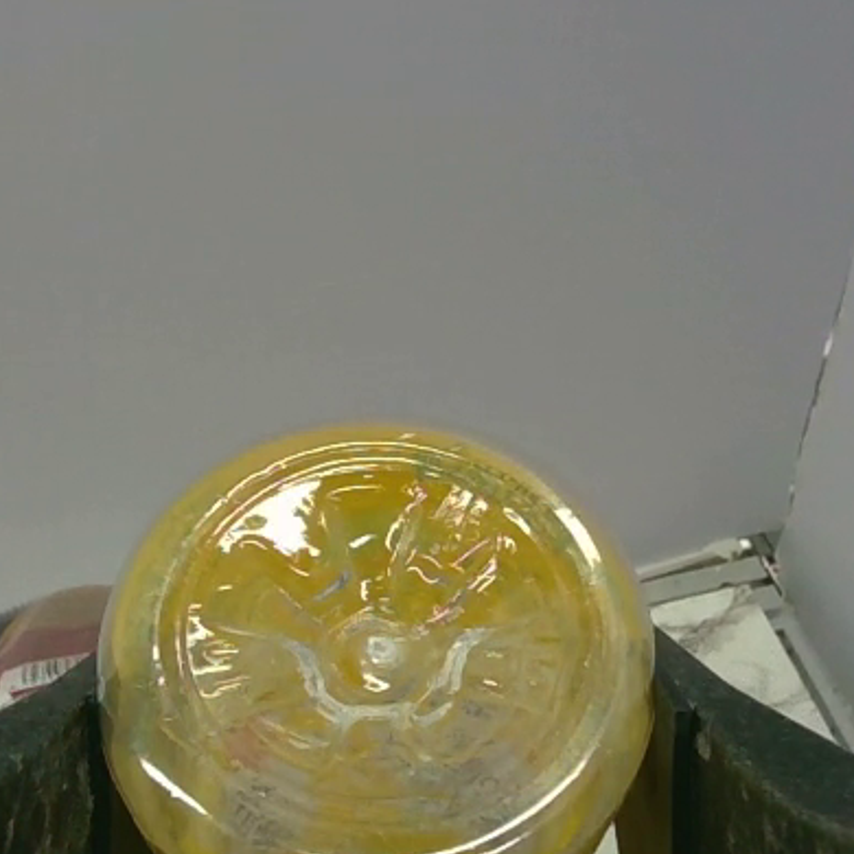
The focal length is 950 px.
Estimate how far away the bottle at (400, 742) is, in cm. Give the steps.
Real span ~ 6.1 cm
Opposite edges: (118, 584), (592, 850)
Apparent span = sqrt((592 - 118)**2 + (850 - 584)**2) = 544 px
Depth = focal length * real span / apparent span = 950 * 6.1 / 544 = 10.7 cm
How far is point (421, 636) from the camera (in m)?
0.109
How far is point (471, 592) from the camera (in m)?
0.113
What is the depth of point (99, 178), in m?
0.442
